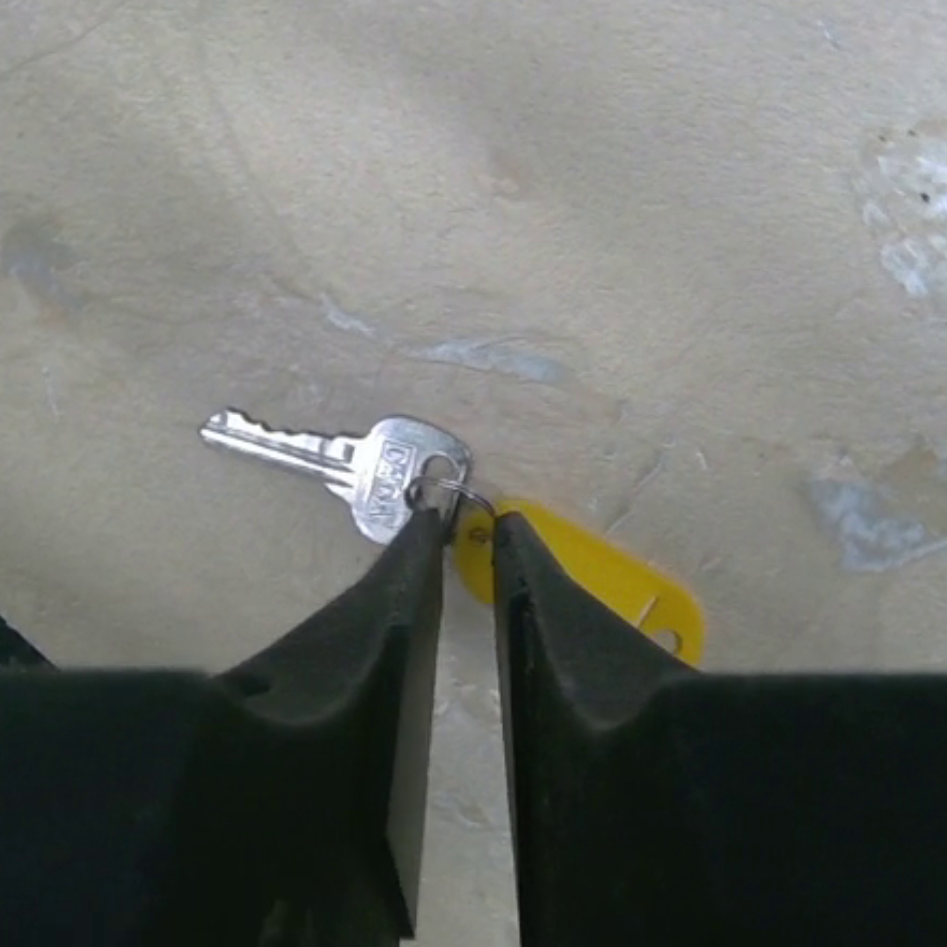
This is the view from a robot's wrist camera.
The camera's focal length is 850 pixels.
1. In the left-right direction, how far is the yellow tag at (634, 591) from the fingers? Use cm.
Right by 3.2 centimeters
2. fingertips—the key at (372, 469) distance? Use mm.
About 23 millimeters
